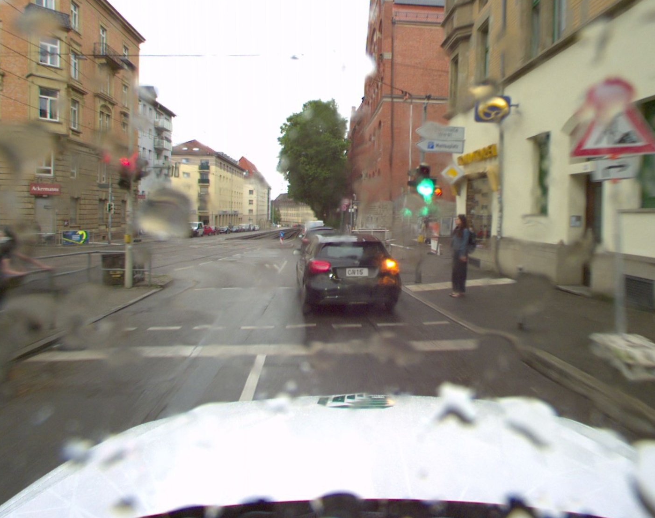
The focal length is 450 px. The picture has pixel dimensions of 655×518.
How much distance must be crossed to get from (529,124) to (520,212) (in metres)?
2.11

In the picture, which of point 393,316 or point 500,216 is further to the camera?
point 500,216

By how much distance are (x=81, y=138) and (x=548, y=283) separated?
118 ft

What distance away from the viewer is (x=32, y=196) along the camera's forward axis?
31319 millimetres

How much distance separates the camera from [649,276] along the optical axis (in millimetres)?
6667

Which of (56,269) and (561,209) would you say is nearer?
(56,269)

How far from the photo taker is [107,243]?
35.3m

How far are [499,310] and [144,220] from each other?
191 ft

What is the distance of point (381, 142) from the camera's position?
4016 centimetres

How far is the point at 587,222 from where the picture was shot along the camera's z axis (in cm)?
905

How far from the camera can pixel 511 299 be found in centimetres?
860

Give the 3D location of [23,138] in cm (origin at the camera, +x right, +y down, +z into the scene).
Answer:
(-2018, -801, 3068)

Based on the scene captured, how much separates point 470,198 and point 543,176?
4.74 meters

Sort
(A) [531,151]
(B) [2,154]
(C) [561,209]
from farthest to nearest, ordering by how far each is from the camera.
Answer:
(B) [2,154], (A) [531,151], (C) [561,209]

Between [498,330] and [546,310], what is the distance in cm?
150

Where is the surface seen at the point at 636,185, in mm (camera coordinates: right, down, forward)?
(5160, -1211, 7240)

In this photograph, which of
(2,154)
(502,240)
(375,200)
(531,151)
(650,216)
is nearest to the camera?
(650,216)

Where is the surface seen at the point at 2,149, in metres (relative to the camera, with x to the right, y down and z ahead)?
(-21.47, -7.29, 30.70)

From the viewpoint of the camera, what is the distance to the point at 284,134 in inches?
2866

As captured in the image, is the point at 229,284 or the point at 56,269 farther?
the point at 229,284

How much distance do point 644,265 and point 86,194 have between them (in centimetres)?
3799

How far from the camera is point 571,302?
25.5 ft

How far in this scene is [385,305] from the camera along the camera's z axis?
788 cm
